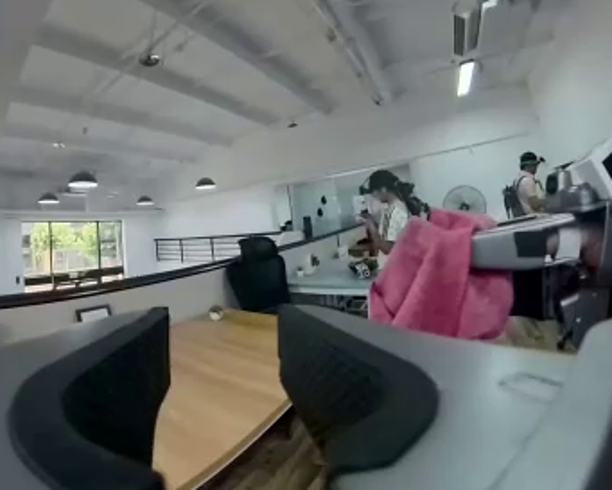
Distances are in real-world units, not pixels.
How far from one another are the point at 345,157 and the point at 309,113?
4.274ft

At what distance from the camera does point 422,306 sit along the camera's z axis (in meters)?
0.213

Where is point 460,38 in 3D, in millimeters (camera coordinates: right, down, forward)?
(1832, -2056, 2358)

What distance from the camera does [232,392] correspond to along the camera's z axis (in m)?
0.778

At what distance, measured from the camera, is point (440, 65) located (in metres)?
4.086

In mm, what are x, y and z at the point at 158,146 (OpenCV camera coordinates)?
(-3463, -2300, 5472)

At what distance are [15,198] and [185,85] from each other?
5019 millimetres

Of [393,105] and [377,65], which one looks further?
[393,105]

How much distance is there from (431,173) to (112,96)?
6179 millimetres

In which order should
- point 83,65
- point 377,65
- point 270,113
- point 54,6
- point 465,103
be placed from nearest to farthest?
1. point 54,6
2. point 83,65
3. point 377,65
4. point 465,103
5. point 270,113

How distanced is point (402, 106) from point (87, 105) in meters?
6.156

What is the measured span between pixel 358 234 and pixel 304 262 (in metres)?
1.977

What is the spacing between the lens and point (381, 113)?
17.688ft

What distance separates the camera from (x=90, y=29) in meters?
1.814

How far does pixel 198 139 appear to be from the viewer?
217.08 inches

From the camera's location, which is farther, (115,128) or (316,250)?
(115,128)

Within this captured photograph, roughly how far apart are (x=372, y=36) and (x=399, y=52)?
778 mm

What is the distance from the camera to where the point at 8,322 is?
615mm

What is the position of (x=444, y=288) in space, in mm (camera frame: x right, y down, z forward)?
(107, 35, 215)

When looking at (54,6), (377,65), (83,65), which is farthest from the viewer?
(377,65)

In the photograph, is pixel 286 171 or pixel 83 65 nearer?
pixel 83 65

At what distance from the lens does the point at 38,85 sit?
2.267 metres

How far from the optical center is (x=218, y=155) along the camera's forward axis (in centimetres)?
654.0
